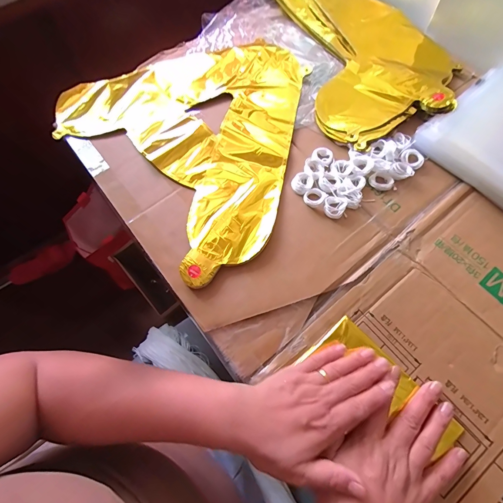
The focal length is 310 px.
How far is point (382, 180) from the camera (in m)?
0.403
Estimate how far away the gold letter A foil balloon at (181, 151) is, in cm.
45.2
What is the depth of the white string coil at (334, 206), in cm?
39.5
